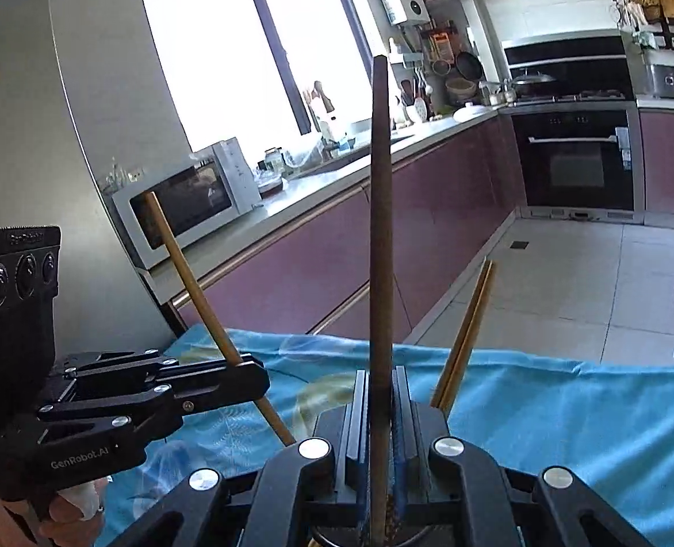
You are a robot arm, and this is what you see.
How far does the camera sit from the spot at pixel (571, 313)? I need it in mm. 1286
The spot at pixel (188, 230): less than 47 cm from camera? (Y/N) N.
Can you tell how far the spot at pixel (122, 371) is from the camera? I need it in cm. 14.9
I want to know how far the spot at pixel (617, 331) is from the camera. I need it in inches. 42.6
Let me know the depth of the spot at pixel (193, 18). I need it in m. 1.290
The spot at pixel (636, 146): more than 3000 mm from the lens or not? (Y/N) N.
